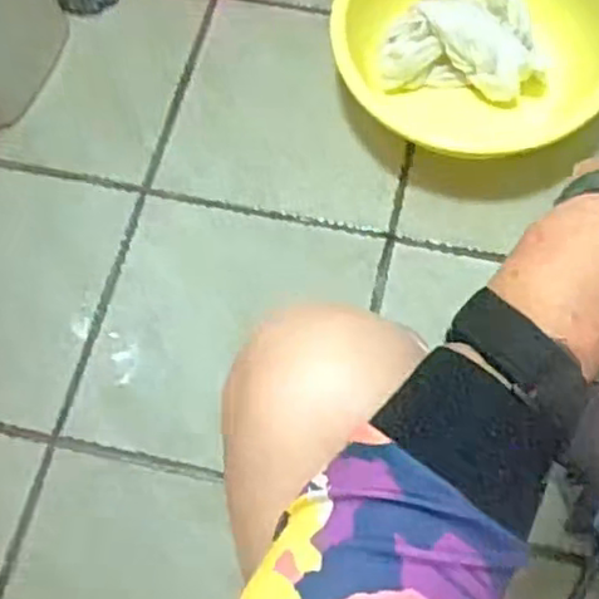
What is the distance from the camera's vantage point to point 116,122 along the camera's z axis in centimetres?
102.4

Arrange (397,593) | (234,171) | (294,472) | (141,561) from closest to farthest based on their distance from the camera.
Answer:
(397,593)
(294,472)
(141,561)
(234,171)

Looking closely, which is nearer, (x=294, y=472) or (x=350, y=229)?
(x=294, y=472)

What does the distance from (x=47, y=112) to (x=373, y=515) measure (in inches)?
34.91

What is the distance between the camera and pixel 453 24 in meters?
0.90

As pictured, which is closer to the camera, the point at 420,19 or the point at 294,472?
the point at 294,472

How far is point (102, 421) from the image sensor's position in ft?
2.95

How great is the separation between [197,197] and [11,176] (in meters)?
0.23

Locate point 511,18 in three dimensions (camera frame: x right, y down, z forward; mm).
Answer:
(262, -349, 946)

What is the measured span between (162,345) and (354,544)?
0.66 m

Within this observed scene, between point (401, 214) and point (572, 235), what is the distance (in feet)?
2.02

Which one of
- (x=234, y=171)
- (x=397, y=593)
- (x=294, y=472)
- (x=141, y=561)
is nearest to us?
(x=397, y=593)

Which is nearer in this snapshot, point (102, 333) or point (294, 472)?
point (294, 472)

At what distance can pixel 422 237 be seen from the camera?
92.7 cm

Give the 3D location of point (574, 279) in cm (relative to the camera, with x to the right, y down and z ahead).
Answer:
(10.7, -0.8, 30.3)

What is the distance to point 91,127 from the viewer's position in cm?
102.4

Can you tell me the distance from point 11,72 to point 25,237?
0.22 meters

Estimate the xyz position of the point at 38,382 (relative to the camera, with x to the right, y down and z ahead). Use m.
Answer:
(-0.306, 0.096, 0.979)

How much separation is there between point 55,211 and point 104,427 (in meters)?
0.28

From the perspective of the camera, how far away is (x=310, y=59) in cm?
97.6

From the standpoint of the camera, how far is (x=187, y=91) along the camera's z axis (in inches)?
39.88

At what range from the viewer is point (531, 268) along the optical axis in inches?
12.33

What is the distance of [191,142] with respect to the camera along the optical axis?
3.226 feet
